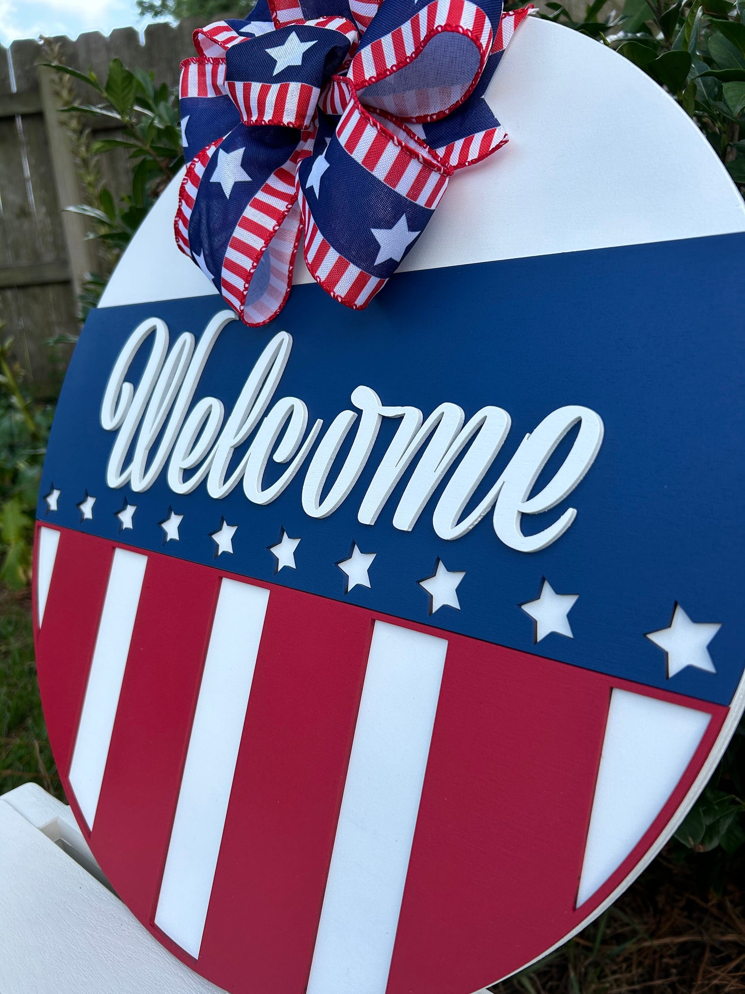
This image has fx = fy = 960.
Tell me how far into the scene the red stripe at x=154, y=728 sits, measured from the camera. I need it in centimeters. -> Around 59.4 centimeters
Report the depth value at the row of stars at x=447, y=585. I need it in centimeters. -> Around 47.9 centimeters
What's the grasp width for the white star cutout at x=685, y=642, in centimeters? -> Around 2.8 centimeters
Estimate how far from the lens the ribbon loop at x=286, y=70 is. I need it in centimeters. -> Around 51.0 centimeters
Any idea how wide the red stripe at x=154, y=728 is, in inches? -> Around 1.8 inches
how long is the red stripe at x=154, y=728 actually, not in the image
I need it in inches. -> Around 8.5 inches
